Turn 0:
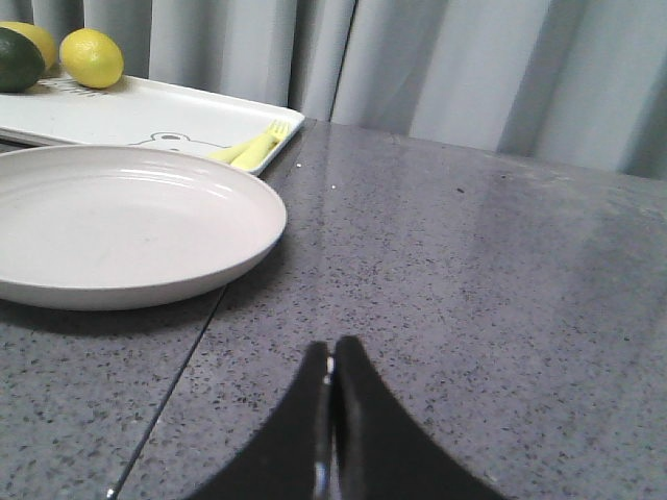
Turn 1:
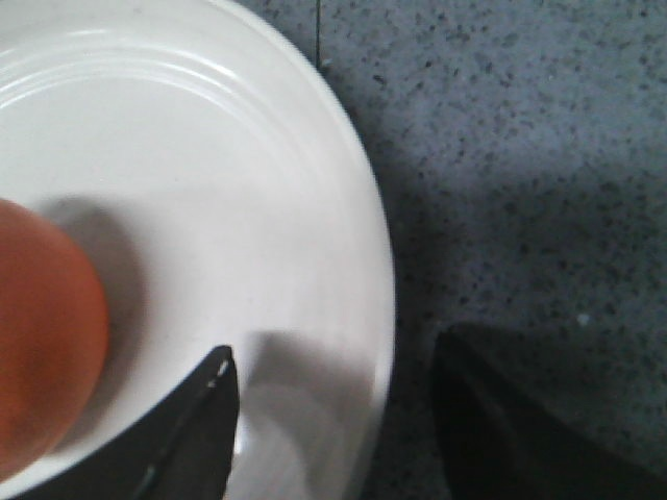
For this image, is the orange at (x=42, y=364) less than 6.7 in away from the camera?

Yes.

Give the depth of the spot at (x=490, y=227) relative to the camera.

The depth is 5.1 in.

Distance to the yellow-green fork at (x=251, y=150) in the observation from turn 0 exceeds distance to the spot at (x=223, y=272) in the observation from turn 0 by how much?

The gap is 9.4 in.

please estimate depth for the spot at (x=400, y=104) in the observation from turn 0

26.6 in from the camera.

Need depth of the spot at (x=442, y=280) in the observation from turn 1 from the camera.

5.0 in, roughly.

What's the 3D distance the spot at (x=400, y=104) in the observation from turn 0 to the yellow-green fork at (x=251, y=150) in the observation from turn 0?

About 10.5 in apart.

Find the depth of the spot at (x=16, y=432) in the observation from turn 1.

It's about 4.0 in away.

